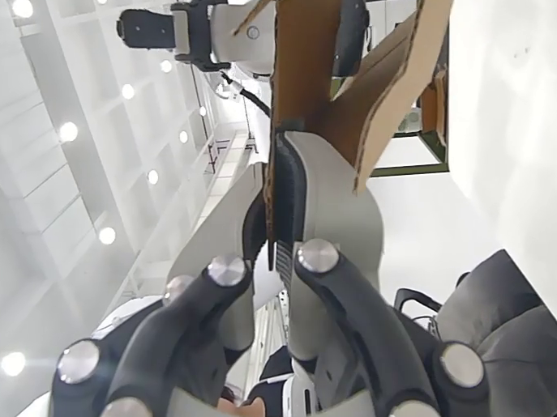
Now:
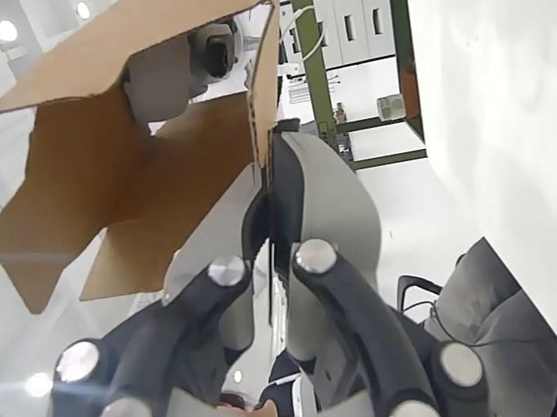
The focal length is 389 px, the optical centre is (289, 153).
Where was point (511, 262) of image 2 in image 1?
[531, 273]
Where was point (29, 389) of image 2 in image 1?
[4, 367]
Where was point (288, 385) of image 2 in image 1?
[279, 384]
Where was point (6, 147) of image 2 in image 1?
[9, 122]
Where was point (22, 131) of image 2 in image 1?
[27, 107]
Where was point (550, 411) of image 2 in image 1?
out of view
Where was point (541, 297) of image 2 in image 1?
out of view
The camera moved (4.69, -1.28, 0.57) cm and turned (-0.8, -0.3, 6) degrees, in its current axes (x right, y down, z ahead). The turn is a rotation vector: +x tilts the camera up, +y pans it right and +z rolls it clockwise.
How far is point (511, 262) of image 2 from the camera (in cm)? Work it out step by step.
Same point in image 1: (531, 273)
Lens distortion: too large to triangulate
Estimated depth ≈ 42.1 cm
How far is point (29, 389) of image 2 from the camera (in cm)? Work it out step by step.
Same point in image 1: (4, 367)
Lens distortion: too large to triangulate
Estimated depth ≈ 391.3 cm
